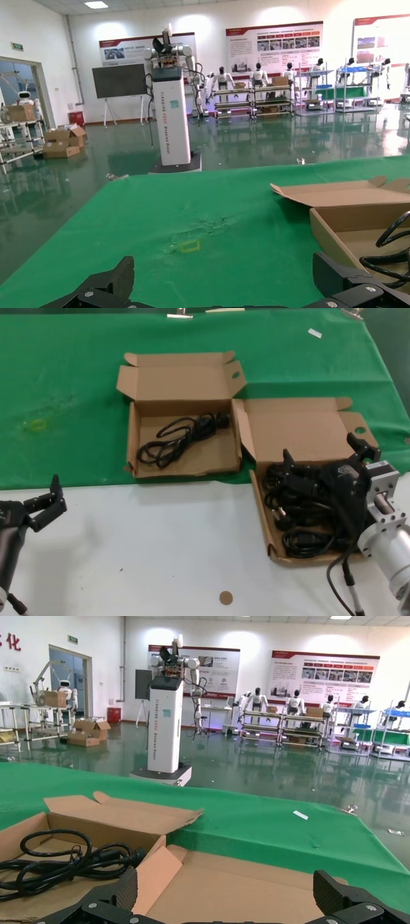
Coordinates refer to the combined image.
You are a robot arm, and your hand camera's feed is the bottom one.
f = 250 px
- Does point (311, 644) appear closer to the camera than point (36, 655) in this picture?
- No
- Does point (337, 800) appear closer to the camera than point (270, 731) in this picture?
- Yes
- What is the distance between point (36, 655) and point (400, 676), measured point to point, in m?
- About 7.73 m
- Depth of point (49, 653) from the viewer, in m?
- About 5.09 m
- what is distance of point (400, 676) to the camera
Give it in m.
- About 5.63 m
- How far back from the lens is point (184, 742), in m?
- About 5.39 m
